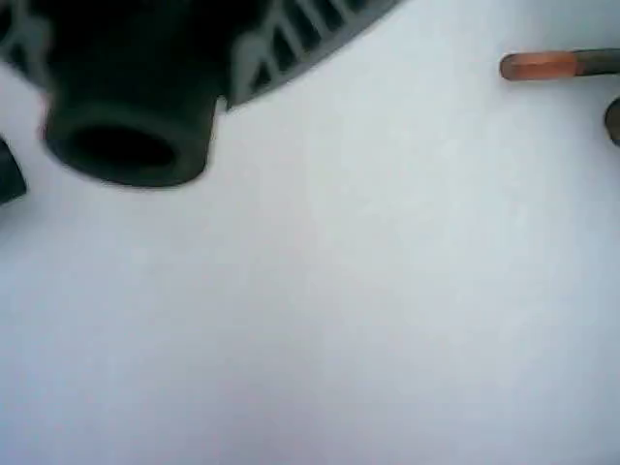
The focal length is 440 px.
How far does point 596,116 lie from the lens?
26.2cm

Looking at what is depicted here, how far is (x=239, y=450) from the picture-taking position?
314 millimetres

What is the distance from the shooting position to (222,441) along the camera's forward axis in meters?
0.317

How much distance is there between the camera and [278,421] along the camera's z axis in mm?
307

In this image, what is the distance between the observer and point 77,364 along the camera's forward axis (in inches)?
13.66

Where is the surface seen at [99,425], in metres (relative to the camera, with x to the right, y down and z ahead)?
(-0.172, 0.150, 0.342)

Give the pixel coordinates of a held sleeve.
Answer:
(127, 140)

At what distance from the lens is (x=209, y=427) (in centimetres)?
32.0

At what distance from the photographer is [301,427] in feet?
0.994

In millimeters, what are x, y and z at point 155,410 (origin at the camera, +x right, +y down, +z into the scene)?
(-124, 133, 330)

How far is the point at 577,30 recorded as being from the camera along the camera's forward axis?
0.263 m
